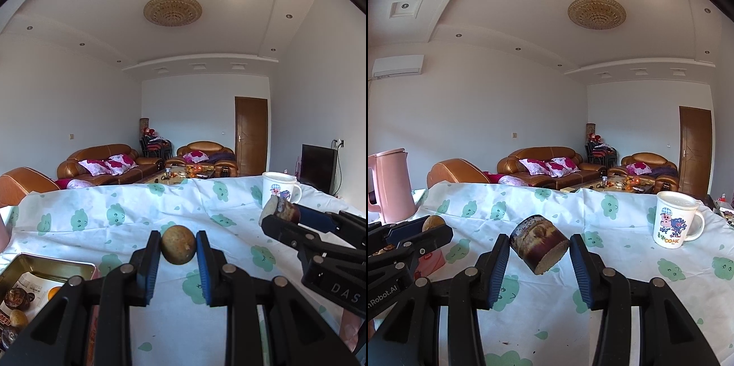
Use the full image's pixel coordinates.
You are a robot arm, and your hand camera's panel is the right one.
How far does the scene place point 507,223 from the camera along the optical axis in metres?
0.388

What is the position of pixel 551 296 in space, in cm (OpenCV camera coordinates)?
(0.3, 14.4, 18.6)

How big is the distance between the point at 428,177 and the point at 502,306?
1.982 m

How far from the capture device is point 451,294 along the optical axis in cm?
5.3

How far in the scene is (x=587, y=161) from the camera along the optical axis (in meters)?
4.436

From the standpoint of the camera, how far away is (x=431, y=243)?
0.347 ft

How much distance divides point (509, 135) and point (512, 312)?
3.033m

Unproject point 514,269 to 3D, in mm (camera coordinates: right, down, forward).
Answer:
(-54, 132, 238)

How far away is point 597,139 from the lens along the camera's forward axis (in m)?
4.297

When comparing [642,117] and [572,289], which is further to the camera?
[642,117]

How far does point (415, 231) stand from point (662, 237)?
0.392 m

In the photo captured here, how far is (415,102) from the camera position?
1.651 meters

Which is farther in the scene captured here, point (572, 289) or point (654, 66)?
point (654, 66)

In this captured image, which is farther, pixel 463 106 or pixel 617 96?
pixel 617 96

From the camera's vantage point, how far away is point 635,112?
3758 millimetres

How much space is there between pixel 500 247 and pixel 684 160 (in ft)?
14.529

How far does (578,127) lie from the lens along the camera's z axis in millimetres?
4365

